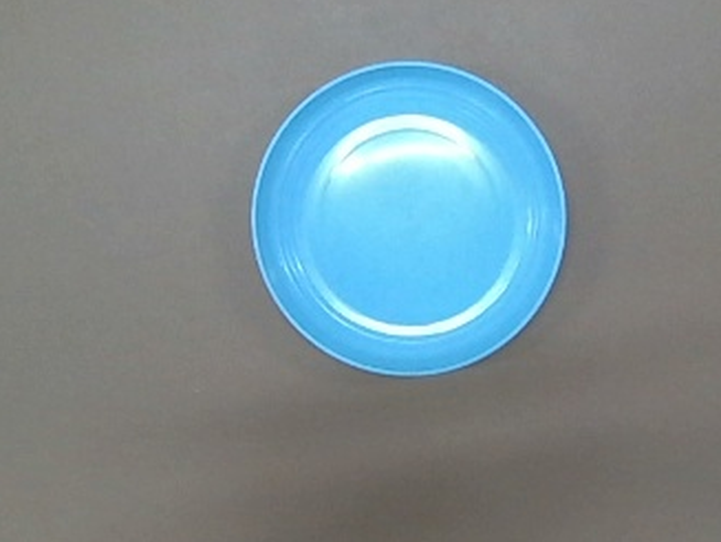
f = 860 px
the surface at (684, 505) depth estimate ... 0.568 meters.
the surface at (51, 496) ↔ the surface at (142, 181) distance ... 0.227 meters.
the surface at (261, 302) depth (from camera) ... 0.575 meters.
the surface at (42, 47) depth (from camera) ... 0.570 meters.
depth of the surface at (51, 496) ... 0.599 meters.
the surface at (142, 181) camera range ... 0.573 meters.
